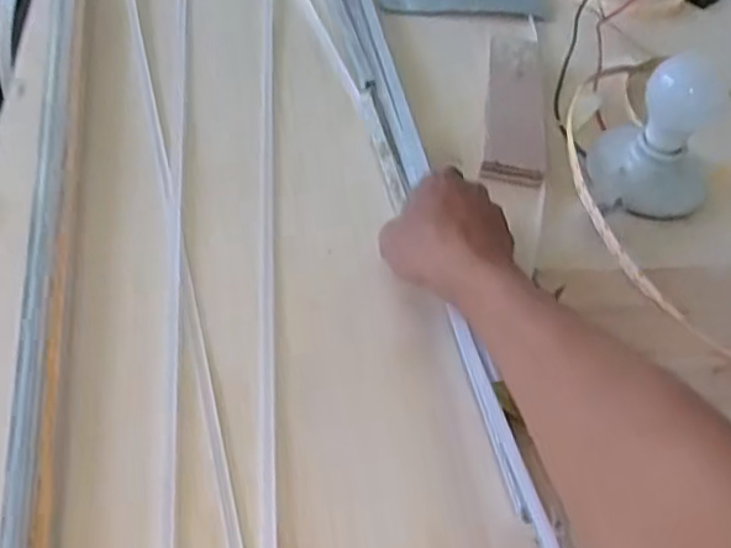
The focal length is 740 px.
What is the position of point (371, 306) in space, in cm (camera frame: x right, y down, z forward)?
(0.4, 2.2, 49.3)

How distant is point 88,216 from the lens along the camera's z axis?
53.3 centimetres

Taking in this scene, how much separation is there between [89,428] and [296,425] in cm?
11.7

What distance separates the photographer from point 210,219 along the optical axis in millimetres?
540

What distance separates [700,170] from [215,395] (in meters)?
0.430

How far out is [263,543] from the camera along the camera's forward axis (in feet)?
1.259

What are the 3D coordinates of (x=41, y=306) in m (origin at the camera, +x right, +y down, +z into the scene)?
(-0.195, 0.020, 0.444)

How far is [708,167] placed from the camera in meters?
0.613

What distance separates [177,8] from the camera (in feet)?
2.363

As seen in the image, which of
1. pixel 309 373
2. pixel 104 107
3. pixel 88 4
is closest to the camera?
pixel 309 373

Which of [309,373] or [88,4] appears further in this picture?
[88,4]

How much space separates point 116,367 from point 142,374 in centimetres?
1.7

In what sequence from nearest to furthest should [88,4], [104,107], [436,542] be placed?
[436,542] → [104,107] → [88,4]

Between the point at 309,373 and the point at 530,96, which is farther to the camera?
the point at 530,96

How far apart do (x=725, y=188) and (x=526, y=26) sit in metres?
0.260

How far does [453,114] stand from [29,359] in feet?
1.284

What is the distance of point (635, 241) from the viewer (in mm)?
569

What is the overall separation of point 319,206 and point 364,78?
15.6cm

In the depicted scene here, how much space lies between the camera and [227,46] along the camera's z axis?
69.0 centimetres

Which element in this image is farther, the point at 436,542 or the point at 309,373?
the point at 309,373

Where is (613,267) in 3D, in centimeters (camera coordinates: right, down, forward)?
(17.5, -0.5, 52.0)

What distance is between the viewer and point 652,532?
26.2cm

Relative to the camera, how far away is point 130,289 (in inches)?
19.32
